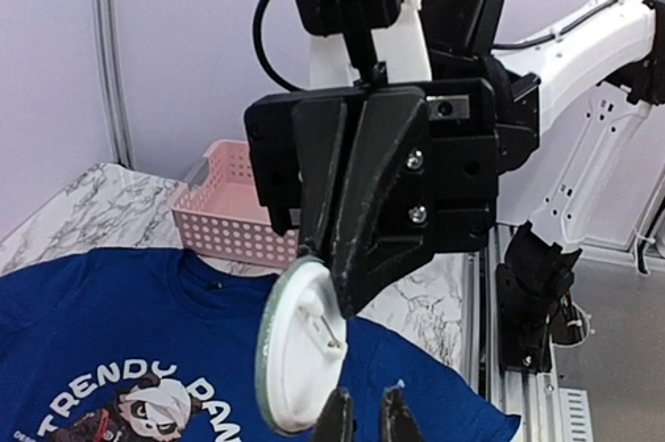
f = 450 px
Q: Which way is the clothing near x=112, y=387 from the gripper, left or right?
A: Left.
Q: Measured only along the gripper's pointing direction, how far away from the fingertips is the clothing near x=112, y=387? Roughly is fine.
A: 20 centimeters.
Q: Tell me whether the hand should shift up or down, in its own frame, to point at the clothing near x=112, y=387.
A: Down.
